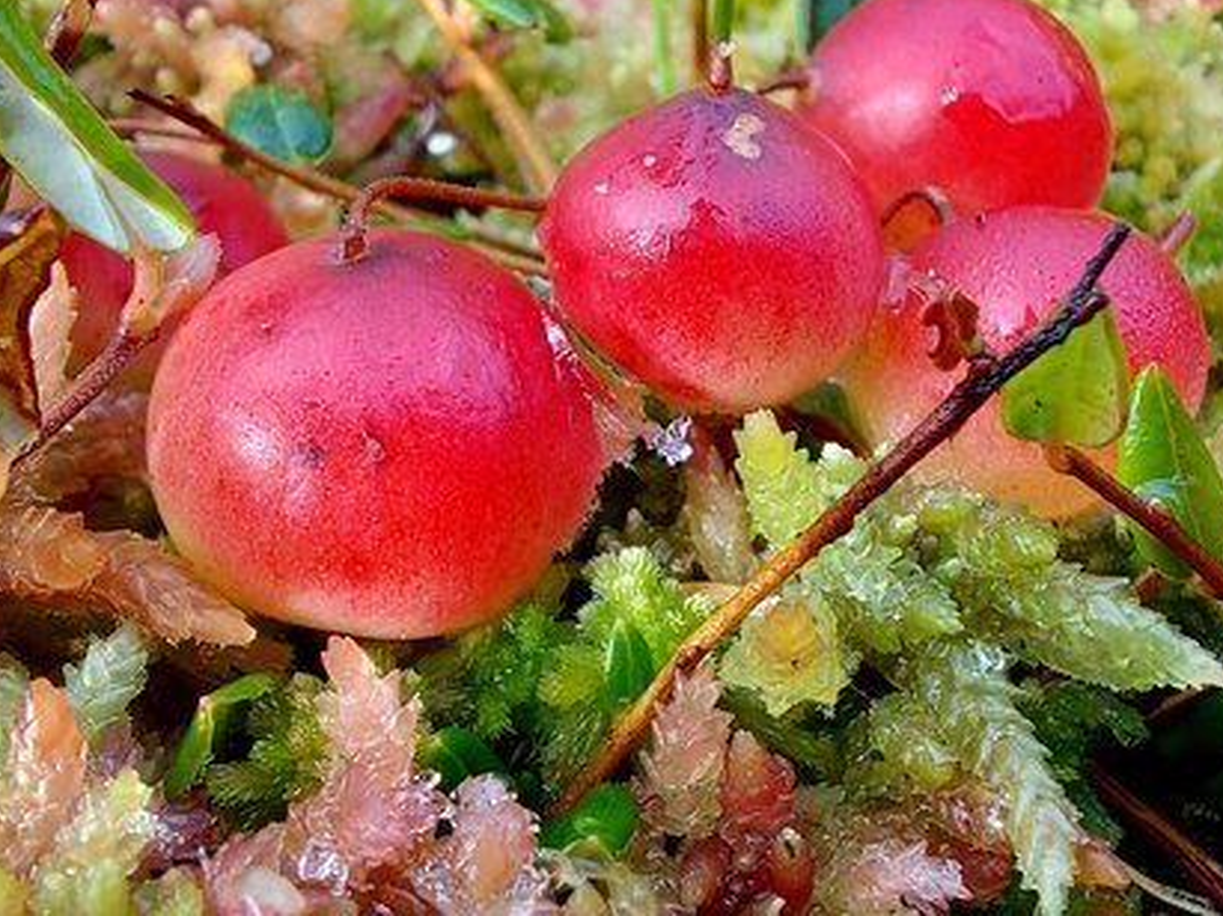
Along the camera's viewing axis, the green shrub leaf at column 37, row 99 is 6.4 centimetres out.
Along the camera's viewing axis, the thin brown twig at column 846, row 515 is 6.8 centimetres out.
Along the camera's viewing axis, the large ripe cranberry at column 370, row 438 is 6.8 centimetres out.
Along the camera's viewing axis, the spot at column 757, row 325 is 7.2 centimetres out.
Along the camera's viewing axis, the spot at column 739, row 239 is 7.1 centimetres out.
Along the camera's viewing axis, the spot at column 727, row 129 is 7.3 centimetres out.
